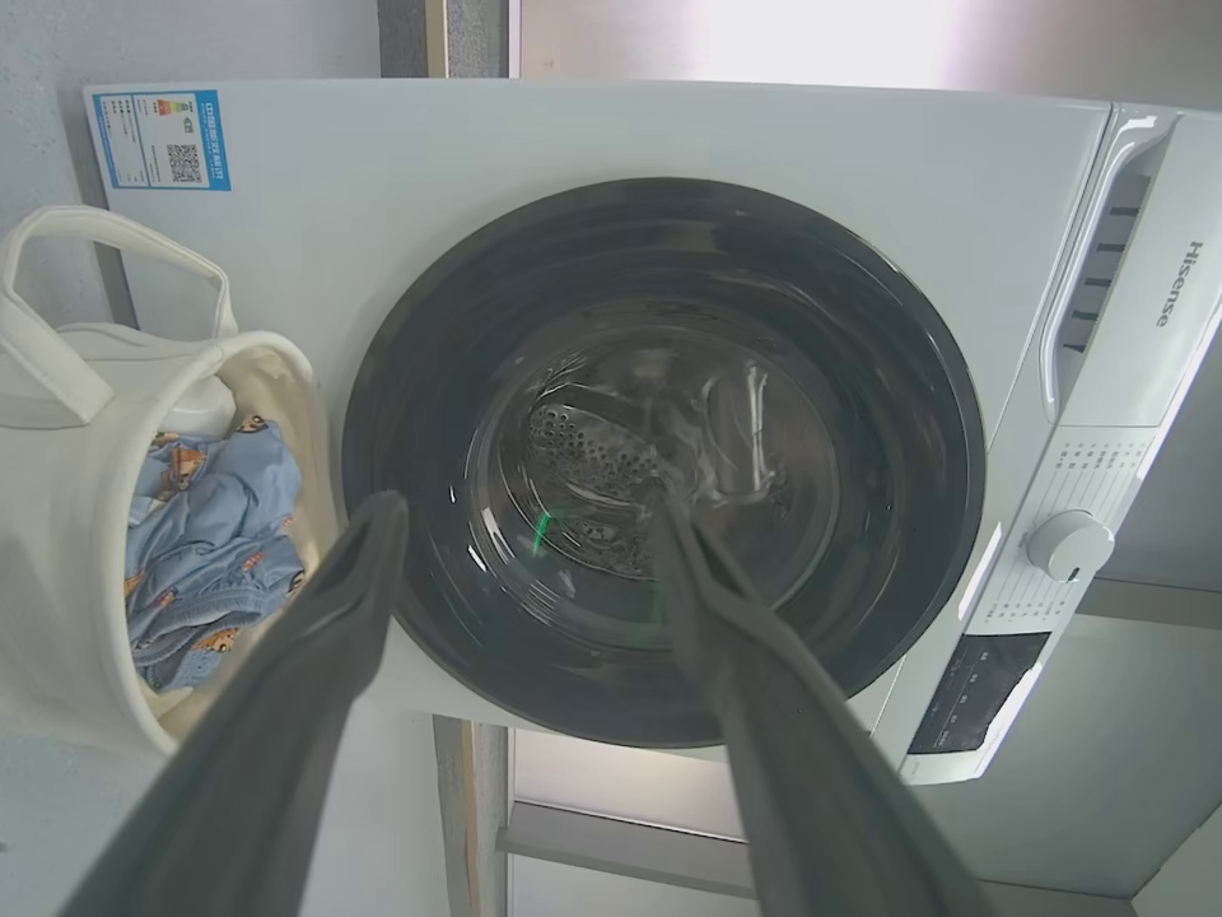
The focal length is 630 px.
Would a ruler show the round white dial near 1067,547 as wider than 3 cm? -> Yes.
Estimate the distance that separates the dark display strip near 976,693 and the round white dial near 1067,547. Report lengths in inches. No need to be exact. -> They're about 7 in apart.
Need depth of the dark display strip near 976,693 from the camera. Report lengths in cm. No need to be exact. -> It's roughly 56 cm from the lens.
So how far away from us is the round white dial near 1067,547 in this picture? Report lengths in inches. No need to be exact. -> 18 in.
